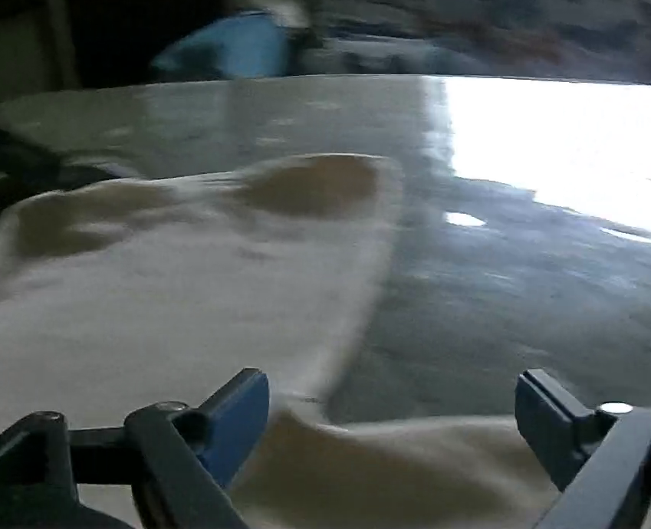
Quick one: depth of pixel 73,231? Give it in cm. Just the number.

36

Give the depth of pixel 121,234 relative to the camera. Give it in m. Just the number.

0.35

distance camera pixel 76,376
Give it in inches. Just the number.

10

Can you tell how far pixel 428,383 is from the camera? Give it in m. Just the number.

0.22

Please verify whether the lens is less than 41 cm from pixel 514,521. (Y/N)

Y

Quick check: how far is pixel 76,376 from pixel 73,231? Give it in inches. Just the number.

6

